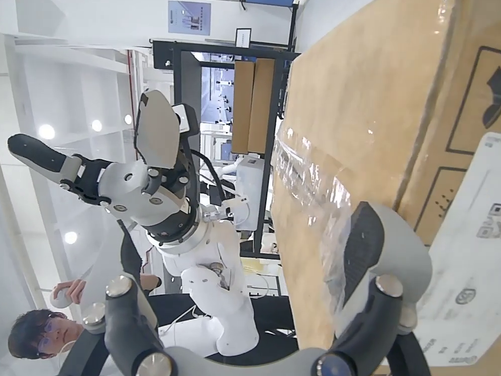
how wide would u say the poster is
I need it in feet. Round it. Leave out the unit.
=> 2
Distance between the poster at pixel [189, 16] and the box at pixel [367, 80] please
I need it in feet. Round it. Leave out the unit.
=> 13
